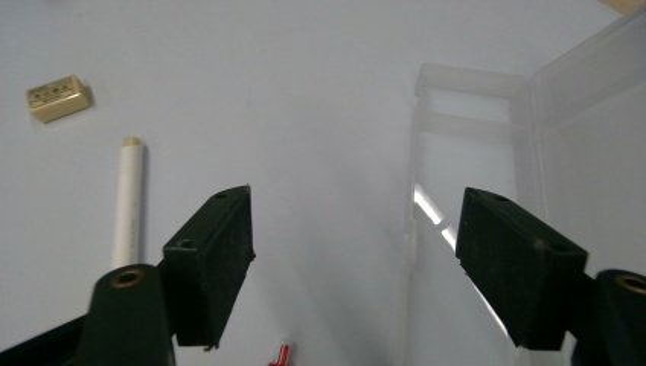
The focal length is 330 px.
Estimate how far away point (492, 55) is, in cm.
25.9
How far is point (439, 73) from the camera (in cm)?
25.0
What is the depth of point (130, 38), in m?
0.27
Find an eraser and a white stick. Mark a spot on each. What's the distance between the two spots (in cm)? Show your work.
Eraser: at (55, 99), depth ~ 22.2 cm
White stick: at (130, 203), depth ~ 19.3 cm
Gap across the image ~ 9.6 cm
Depth gap = 22.2 - 19.3 = 2.9 cm
Total distance = sqrt(gap across the image**2 + depth gap**2) = sqrt(9.6**2 + 2.9**2) = 10.0 cm
